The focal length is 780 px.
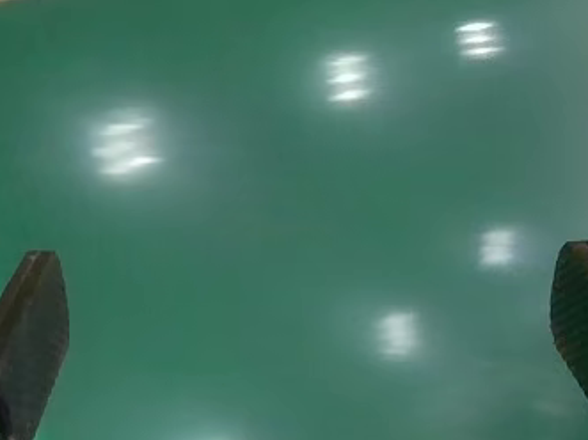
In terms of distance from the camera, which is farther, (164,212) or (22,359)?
(164,212)

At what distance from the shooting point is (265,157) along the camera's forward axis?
613 millimetres

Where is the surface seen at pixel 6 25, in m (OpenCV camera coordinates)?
(-0.176, -0.119, 0.466)

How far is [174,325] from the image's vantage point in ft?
1.845

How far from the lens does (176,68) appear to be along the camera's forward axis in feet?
1.781

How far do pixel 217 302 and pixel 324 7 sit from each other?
0.264 metres

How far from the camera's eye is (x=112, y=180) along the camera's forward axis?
1.695 ft

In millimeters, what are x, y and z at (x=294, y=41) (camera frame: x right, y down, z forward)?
(-1, -144, 628)

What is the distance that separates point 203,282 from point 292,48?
0.668 ft

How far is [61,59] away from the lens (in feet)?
1.598

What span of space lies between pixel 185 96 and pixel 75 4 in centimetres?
10.1

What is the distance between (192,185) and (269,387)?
0.613 feet

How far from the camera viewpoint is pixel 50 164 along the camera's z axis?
0.490m

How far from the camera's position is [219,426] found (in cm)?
59.7

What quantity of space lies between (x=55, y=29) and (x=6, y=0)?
3.4 centimetres

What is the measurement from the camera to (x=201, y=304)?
1.893ft

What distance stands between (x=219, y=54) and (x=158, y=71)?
0.056m

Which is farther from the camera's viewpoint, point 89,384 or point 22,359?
point 89,384

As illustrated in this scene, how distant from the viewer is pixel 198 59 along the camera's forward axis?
1.820 ft

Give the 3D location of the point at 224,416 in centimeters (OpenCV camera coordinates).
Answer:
(-5.5, 15.4, 60.2)
